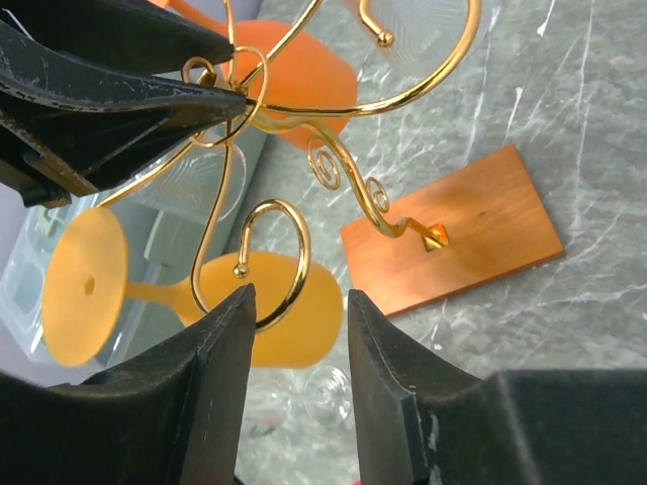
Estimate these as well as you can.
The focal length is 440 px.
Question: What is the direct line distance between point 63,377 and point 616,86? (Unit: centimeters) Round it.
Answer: Looks like 87 centimeters.

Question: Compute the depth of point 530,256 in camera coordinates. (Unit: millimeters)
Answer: I'd say 405 millimeters.

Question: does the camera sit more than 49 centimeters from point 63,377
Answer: Yes

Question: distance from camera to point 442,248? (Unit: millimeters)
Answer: Its depth is about 455 millimeters.

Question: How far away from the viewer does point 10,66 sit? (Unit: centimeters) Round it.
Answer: Its depth is about 12 centimeters.

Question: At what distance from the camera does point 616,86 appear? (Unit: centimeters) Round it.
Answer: The depth is 42 centimeters.

